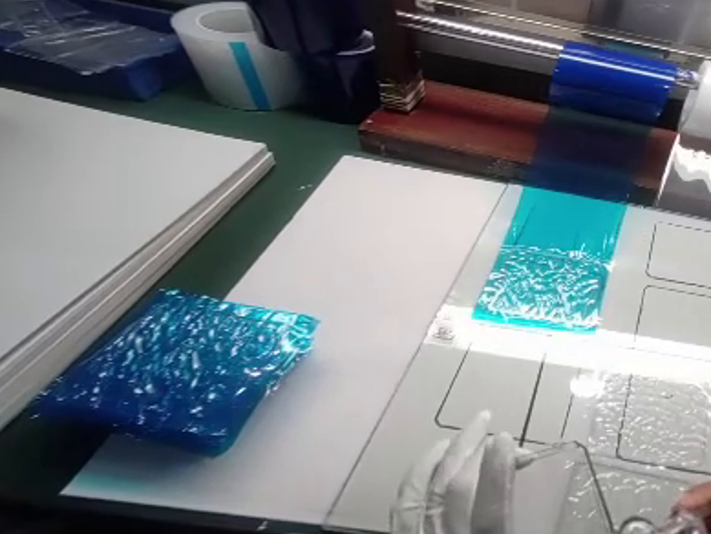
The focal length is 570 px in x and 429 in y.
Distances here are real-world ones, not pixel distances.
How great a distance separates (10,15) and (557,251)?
771mm

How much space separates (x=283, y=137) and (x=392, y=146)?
0.155 meters

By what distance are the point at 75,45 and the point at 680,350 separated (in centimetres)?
87.9

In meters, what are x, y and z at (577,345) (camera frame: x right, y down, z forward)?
(0.211, 0.112, 0.562)

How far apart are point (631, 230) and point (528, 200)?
5.46 inches

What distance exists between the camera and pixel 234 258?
70.3cm

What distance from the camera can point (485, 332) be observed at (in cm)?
59.1

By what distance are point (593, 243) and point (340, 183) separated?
322 millimetres

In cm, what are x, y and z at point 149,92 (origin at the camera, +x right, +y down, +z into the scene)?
(-25.2, -30.8, 90.0)

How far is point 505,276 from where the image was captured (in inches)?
24.60

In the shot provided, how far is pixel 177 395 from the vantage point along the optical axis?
21.25 inches

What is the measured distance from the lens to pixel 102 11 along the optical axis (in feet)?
3.007

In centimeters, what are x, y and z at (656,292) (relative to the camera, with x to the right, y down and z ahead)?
(31.9, 4.9, 58.5)

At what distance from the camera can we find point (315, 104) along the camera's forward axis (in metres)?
0.845

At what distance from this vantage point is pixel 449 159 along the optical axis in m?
0.733

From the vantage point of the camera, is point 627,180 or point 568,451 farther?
point 627,180

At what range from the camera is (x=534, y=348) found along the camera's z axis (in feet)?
1.865

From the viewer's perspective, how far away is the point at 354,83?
786mm

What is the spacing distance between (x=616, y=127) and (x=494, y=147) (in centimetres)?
15.8

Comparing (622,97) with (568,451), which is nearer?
(568,451)
